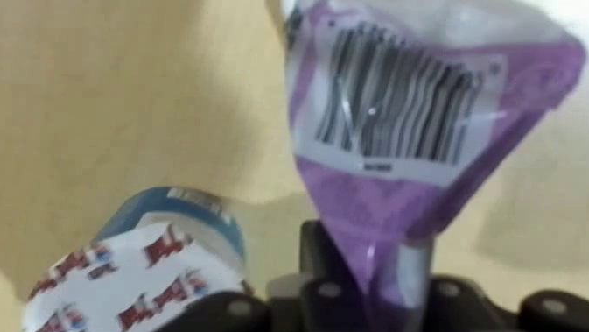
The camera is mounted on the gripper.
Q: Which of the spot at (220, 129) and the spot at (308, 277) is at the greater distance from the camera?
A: the spot at (220, 129)
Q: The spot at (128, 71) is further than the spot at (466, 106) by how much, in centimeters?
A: Estimated 17.8 cm.
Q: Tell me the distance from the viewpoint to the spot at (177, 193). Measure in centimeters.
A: The spot at (177, 193) sits about 30.3 cm away.
